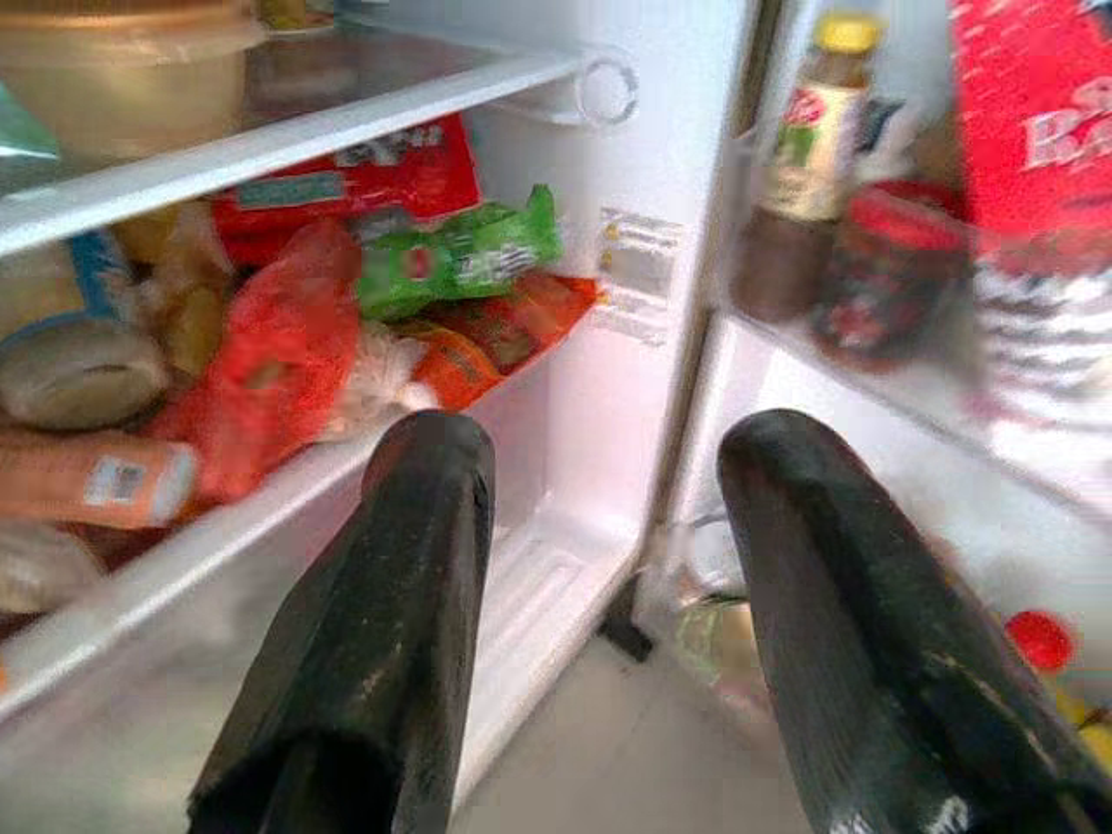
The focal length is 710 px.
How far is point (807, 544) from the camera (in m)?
0.07
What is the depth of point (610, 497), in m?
0.77
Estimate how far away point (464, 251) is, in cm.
51.0
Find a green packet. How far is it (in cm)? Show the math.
Pixel: (461, 251)
Edge pixels: (357, 286), (556, 229)
Span in the image = sqrt((556 - 357)^2 + (286 - 229)^2) = 207 px
Actual span: about 15.2 cm
Distance from the camera = focal length * actual span / span in the image = 710 * 15.2 / 207 = 52.1 cm
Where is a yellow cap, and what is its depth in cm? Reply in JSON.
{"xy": [848, 32], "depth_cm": 37.4}
